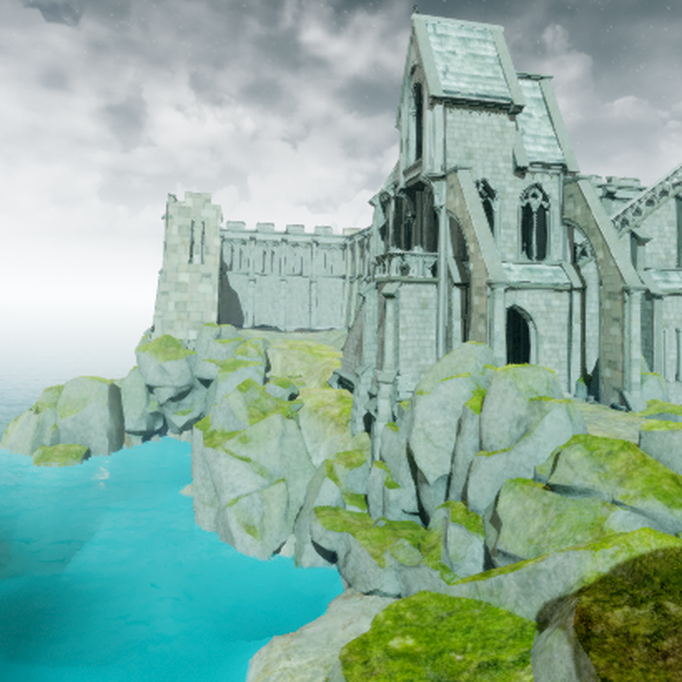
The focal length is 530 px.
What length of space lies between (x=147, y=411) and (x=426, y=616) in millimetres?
41912

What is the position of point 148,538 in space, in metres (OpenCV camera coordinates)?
(-10.53, 10.56, 30.01)

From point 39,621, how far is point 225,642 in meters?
9.76

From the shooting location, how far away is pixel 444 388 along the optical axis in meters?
22.7

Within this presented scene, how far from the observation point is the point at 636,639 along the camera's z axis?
192 inches

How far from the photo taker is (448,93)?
2696cm

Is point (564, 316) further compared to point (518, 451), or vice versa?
point (564, 316)

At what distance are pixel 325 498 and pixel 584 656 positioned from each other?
22.2 meters

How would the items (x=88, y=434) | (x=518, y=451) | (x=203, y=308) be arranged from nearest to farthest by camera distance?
(x=518, y=451)
(x=88, y=434)
(x=203, y=308)

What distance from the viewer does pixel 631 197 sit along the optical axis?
34.1 metres

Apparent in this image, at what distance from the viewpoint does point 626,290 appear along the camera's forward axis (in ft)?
83.1

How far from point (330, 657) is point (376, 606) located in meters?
3.49

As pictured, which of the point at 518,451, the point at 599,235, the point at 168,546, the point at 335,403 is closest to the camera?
the point at 518,451

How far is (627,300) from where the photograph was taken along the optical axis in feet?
83.2

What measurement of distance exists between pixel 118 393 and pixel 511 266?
32580 millimetres

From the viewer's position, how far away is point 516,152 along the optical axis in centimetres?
2843

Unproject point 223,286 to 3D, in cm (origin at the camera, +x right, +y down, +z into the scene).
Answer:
(-1365, -643, 6064)

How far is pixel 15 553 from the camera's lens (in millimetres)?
34056

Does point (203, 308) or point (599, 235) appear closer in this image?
point (599, 235)

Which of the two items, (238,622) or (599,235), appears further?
(599,235)

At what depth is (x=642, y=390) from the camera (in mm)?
26285

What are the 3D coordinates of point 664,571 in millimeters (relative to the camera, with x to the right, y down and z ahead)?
(3034, 2128, 5477)

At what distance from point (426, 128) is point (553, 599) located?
2554 cm
